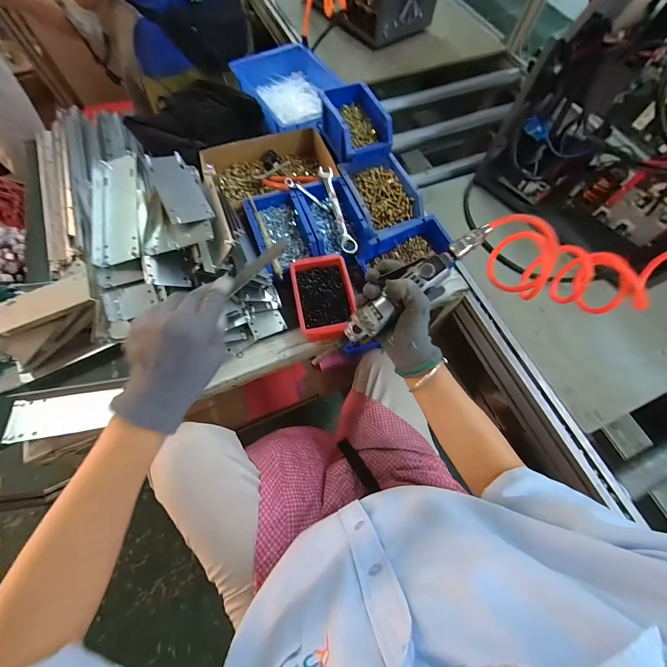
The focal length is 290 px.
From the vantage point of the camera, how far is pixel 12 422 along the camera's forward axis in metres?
0.41

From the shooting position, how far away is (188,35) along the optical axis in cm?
80.1

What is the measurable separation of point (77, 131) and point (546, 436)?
1.11 metres

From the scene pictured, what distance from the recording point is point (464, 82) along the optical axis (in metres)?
1.01

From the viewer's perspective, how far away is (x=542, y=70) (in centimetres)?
51.2

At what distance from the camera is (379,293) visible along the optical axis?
0.38m

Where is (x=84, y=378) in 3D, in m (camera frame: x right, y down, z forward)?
(-0.433, 0.079, 0.506)

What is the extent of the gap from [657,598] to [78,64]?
208.3 cm

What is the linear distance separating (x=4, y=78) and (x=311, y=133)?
3.444 ft

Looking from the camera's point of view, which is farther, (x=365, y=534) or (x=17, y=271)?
(x=17, y=271)

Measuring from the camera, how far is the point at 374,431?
1.939 ft

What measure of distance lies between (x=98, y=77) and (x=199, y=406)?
1553mm

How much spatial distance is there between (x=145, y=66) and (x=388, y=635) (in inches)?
50.16

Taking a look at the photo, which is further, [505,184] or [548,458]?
[505,184]

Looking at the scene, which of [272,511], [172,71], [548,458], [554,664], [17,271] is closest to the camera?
[554,664]

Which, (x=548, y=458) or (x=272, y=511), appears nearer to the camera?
(x=272, y=511)

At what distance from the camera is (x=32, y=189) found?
0.63 m

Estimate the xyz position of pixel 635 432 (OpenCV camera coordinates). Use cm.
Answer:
(74.3, 24.3, 71.7)

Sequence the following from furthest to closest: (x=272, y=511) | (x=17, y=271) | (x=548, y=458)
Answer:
(x=17, y=271)
(x=548, y=458)
(x=272, y=511)

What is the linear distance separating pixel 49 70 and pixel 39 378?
156.6 centimetres

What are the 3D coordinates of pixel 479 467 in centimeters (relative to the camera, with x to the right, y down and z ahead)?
(17.9, 16.5, 35.9)

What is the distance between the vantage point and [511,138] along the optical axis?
23.66 inches

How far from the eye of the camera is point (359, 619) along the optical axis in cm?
20.7
